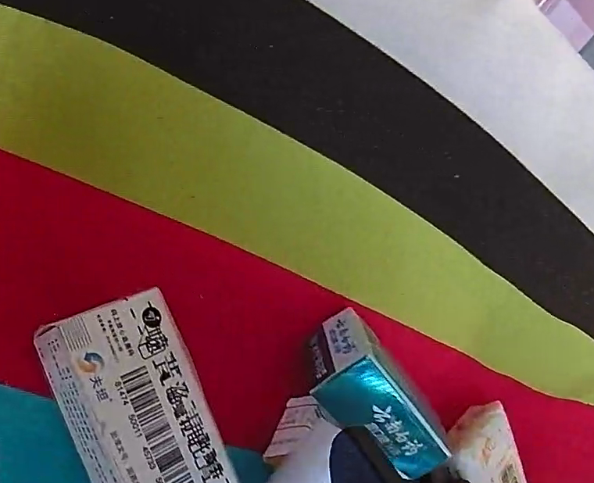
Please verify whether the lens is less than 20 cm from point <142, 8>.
Yes.

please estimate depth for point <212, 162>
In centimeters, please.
14.4

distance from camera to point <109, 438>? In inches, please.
3.9

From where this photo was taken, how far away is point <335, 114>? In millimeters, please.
152

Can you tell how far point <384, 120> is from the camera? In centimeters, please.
15.7

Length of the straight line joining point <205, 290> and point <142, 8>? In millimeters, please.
88

